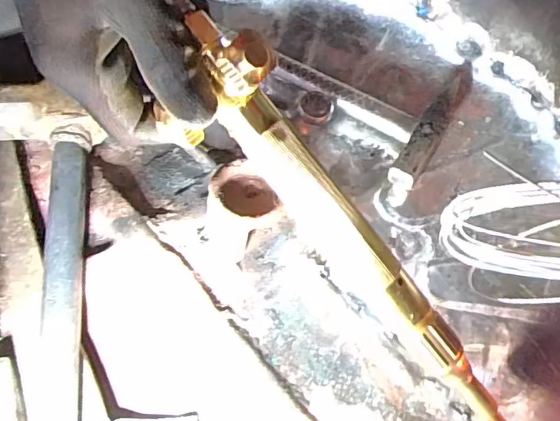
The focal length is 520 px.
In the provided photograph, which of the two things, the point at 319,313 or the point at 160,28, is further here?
the point at 319,313

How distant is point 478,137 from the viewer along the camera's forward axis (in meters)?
0.452

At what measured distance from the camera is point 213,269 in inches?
14.93

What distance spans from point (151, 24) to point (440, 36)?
348 millimetres

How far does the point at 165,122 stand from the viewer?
251 millimetres

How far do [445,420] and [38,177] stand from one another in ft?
1.243

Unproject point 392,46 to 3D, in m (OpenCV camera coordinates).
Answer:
(0.108, -0.158, 0.497)

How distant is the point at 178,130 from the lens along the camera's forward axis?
0.828ft

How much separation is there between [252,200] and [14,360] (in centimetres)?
19.5

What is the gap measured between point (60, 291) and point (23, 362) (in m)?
0.052

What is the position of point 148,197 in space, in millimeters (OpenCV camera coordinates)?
(-105, -11, 417)

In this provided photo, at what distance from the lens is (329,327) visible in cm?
37.9

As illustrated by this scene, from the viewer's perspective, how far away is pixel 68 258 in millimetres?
374

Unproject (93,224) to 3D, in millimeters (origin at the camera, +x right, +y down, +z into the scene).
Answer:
(-147, 11, 414)

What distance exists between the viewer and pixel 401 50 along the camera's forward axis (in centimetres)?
49.4

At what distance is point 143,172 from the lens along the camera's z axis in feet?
1.450

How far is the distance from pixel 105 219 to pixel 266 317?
15.1 cm

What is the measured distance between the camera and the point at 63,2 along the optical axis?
21.1 cm

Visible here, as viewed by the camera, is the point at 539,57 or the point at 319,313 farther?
the point at 539,57

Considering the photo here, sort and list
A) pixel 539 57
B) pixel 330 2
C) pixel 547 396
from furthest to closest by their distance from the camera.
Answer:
pixel 330 2 → pixel 539 57 → pixel 547 396

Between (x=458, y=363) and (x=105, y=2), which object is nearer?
(x=105, y=2)

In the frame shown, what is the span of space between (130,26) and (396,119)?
0.889 feet

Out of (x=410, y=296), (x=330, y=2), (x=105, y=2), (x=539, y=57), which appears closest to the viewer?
(x=105, y=2)
